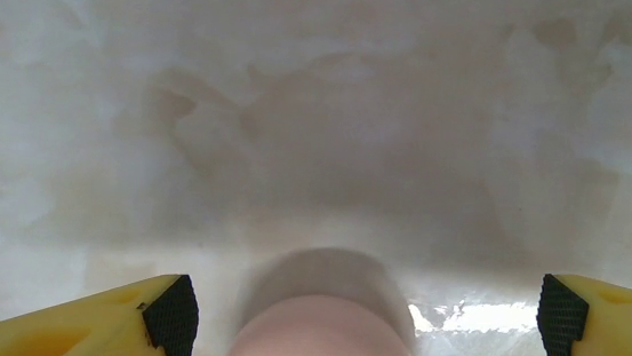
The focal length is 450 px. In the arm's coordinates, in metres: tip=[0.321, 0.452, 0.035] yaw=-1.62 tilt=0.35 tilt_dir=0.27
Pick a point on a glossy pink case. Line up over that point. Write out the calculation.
Glossy pink case: at (318, 351)
Where the gripper would land: (378, 253)
Error right in the picture ≈ -0.013 m
Error up in the picture ≈ -0.020 m
Picture right, in the arm's axes = (cos(yaw), sin(yaw)) = (cos(-1.62), sin(-1.62)) = (-0.049, -0.999)
Picture up, in the arm's axes = (-sin(yaw), cos(yaw)) = (0.999, -0.049)
Move = error right × picture right + error up × picture up = -0.013 × (-0.049, -0.999) + (-0.020) × (0.999, -0.049) = (-0.019, 0.014) m
Target = tip + move = (0.321, 0.452) + (-0.019, 0.014) = (0.302, 0.466) m
Length of the move = √((-0.019)² + 0.014²) = 0.024 m
Already lined up (within 0.02 m)? 0.024 ≥ 0.02, so no
